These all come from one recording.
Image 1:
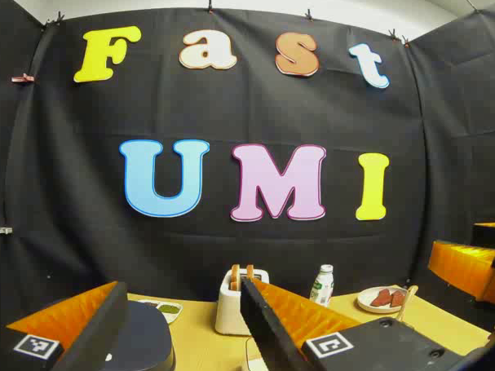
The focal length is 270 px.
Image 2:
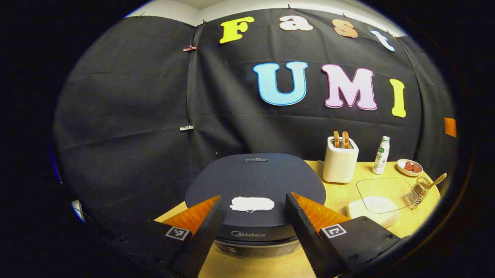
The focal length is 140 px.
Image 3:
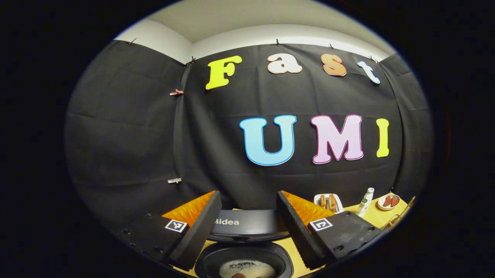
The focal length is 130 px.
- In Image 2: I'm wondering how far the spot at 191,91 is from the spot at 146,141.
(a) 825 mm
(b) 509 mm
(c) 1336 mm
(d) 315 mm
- (b) 509 mm
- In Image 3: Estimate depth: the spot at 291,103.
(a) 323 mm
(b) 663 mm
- (b) 663 mm
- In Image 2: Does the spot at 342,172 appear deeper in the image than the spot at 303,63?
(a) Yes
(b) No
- (b) No
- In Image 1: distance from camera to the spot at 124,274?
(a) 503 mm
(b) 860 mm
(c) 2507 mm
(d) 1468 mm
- (b) 860 mm
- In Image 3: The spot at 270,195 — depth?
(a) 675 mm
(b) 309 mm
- (a) 675 mm
